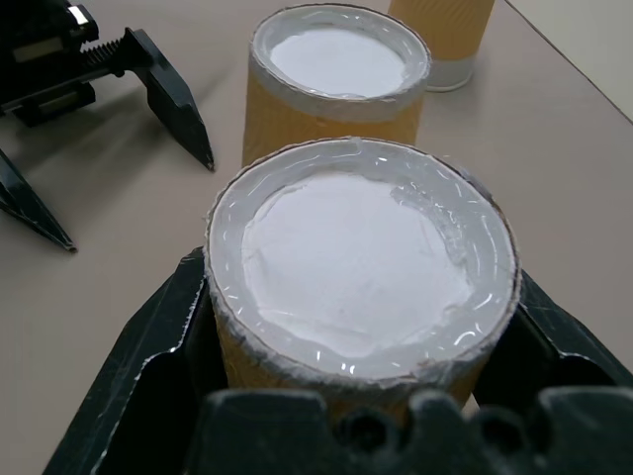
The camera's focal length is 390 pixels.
**Tell me if the surface at [229, 258] is farther away than the surface at [413, 50]. Return a boolean.**
False

**whats closer to the camera the surface at [83, 17] or the surface at [159, 126]**
The surface at [83, 17]

**Depth of the surface at [506, 294] from the viewer (centimetres)? No need to be exact.**
Approximately 6 cm

**Give the 3D distance separating the surface at [159, 126] and the surface at [506, 294]. [centimetres] No need to be exact.**
Approximately 20 cm

**How far into the scene is the surface at [381, 35], counting from the camera (centimetres)? No need to be exact.**
Approximately 10 cm

**Find the distance between the surface at [381, 35] and the surface at [339, 127]. [centimetres] No need to be exact.**
Approximately 3 cm

